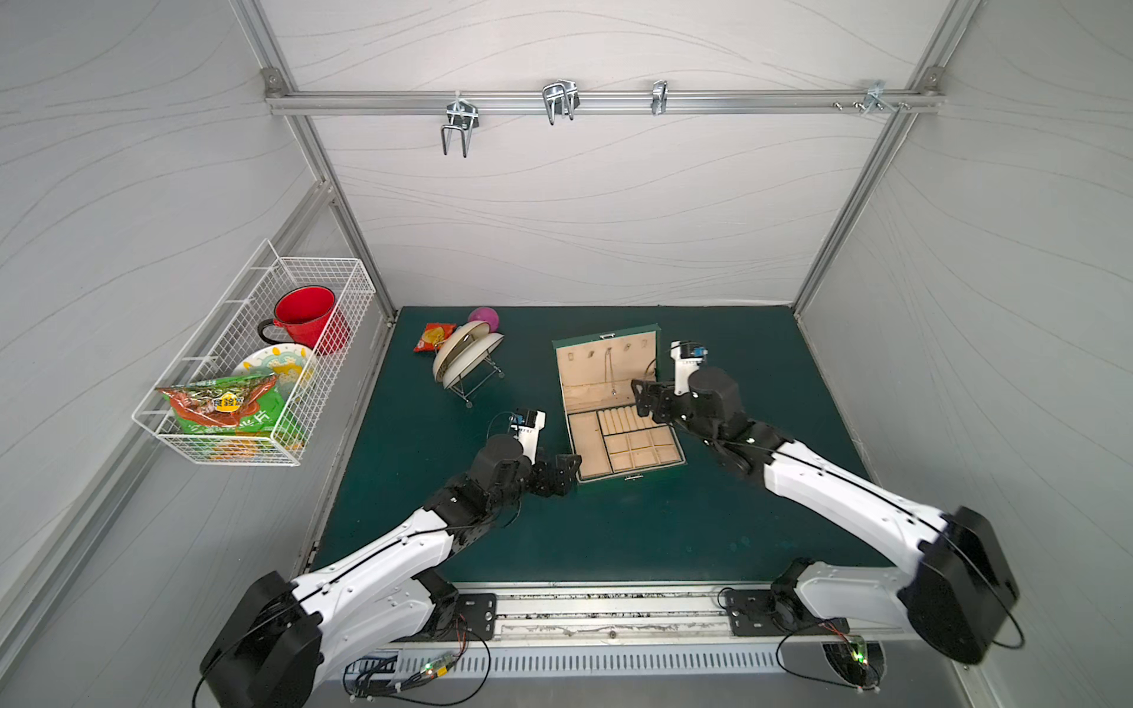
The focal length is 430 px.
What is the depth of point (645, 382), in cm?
72.7
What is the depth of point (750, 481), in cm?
59.5
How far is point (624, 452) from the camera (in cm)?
89.6
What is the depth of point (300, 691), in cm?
42.6
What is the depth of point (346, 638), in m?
0.502
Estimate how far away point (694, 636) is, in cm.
74.3
